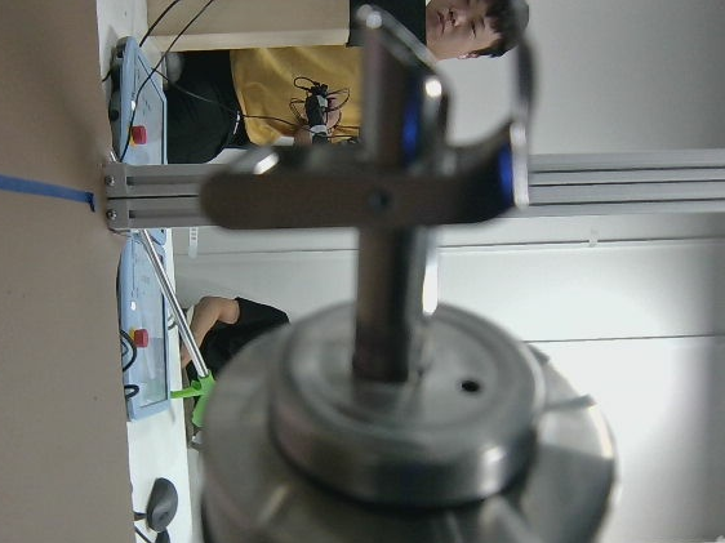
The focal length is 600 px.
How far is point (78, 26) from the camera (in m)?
0.543
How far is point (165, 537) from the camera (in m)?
1.103
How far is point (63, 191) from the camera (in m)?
0.501
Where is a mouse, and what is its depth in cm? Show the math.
Location: (161, 507)
Edge pixels: (156, 530), (168, 480)
Apparent size = sqrt((168 - 156)^2 + (530 - 480)^2) = 51 px
Real size ≈ 9.0 cm
Depth = focal length * real size / apparent size = 600 * 9.0 / 51 = 105.9 cm
